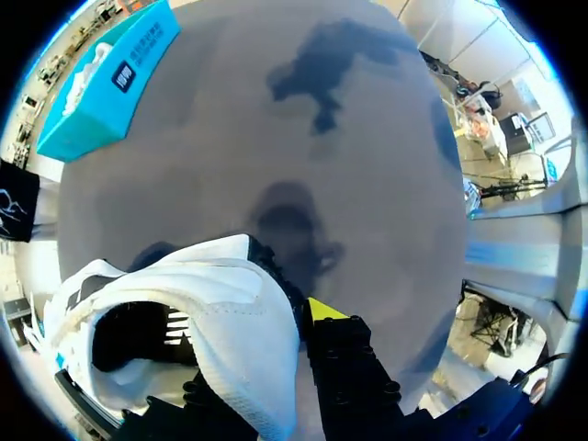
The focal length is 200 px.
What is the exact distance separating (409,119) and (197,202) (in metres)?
0.367

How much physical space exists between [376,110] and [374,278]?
262 mm

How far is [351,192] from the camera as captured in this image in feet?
0.817

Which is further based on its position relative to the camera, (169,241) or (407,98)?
(407,98)

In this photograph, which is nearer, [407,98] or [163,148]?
[163,148]

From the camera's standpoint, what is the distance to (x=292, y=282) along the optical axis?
243 mm

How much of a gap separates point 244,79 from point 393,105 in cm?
25.6

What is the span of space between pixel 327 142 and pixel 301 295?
0.206 meters

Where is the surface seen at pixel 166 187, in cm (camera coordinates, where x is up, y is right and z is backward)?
(5.4, -18.3, -23.6)

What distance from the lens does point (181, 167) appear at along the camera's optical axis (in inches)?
9.38

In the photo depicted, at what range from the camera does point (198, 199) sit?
23.9 cm

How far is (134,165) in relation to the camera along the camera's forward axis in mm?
234

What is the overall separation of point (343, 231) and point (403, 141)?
0.182 metres

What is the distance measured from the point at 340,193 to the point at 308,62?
0.245 metres

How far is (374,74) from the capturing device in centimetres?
25.8

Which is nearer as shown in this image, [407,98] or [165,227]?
[165,227]

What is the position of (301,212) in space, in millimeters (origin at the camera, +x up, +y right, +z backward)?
(16, 12, -245)

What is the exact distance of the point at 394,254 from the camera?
25.0 cm

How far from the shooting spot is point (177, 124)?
0.239 m

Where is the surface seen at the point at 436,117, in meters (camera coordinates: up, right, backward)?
(0.216, 0.289, -0.263)

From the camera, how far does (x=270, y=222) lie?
0.797ft
